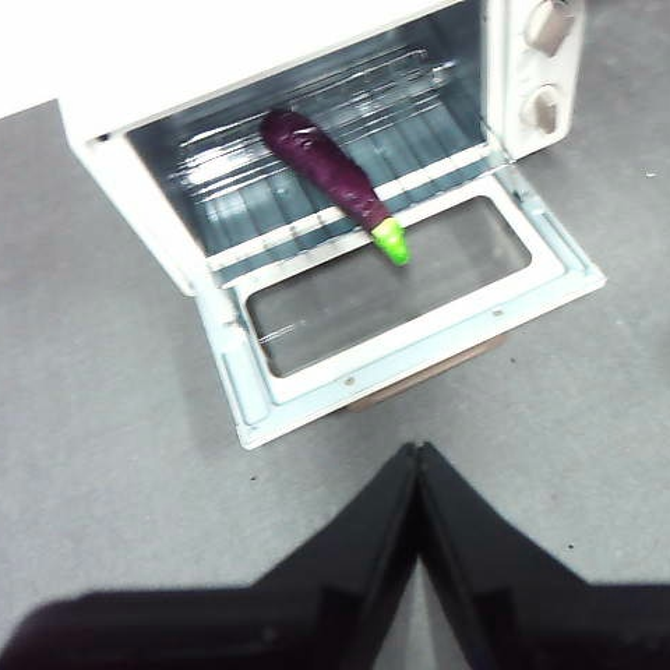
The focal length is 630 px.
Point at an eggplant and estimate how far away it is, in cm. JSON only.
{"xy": [330, 176], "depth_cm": 46.2}
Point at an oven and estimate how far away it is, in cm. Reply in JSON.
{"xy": [545, 56], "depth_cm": 47.9}
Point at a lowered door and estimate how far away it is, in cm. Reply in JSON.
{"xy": [392, 288], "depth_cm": 55.1}
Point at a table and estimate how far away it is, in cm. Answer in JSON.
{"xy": [98, 419], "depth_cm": 51.9}
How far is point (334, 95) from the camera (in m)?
0.61
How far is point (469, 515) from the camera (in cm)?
9.6
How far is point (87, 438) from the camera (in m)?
0.51
